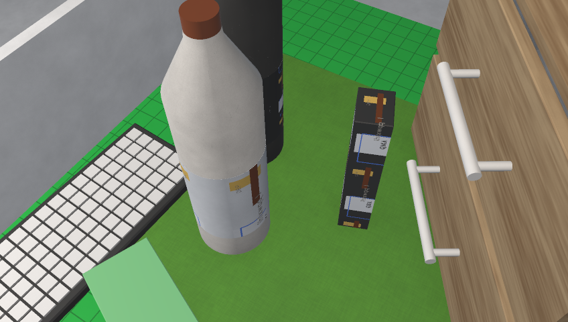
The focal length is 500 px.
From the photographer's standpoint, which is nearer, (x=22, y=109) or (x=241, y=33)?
(x=241, y=33)

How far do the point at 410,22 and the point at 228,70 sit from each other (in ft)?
1.809

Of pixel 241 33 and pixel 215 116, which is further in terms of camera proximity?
pixel 241 33

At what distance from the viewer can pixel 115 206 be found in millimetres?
611

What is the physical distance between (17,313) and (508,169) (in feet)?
1.653

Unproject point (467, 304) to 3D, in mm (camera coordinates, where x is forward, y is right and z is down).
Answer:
(480, 177, 137)

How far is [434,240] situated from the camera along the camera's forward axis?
586 mm

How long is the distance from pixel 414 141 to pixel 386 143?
0.214 metres

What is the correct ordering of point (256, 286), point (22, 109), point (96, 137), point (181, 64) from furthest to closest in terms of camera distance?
point (96, 137), point (22, 109), point (256, 286), point (181, 64)

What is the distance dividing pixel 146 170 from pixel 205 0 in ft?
1.059

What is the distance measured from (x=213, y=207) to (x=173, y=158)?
172 mm

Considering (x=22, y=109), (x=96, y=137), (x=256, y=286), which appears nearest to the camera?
(x=256, y=286)

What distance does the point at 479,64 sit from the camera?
44.8 cm

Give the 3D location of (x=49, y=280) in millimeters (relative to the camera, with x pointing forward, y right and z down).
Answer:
(554, -261, 132)

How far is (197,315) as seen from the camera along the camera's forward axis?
21.49 inches

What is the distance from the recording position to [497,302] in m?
0.413

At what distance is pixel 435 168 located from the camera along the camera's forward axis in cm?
56.3

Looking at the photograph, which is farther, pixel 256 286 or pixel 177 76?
pixel 256 286

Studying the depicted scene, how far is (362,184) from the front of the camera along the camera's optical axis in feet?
1.760

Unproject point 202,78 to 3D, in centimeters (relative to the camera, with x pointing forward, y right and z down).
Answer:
(38.8, -6.3, -6.4)

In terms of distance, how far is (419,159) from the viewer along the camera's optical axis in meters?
0.648

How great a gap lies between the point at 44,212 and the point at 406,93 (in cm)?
52.3

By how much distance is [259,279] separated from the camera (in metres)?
0.571
